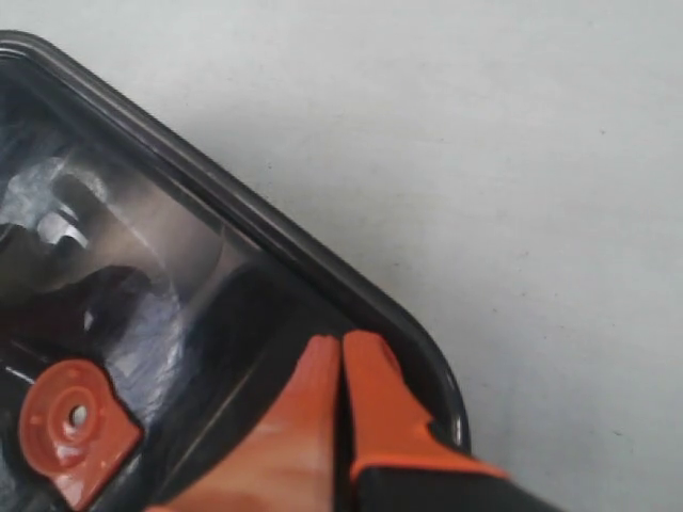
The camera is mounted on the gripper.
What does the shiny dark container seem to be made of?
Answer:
It seems to be made of glossy black plastic.
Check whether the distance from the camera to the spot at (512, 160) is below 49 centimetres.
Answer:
Yes.
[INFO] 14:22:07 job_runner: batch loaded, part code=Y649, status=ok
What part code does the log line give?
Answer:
Y649
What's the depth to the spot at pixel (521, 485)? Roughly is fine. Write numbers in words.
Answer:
Eighteen centimetres.
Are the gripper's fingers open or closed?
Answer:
The gripper looks closed or very nearly closed, with its finger tips almost touching.
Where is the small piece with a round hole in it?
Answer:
It is in the black tray.
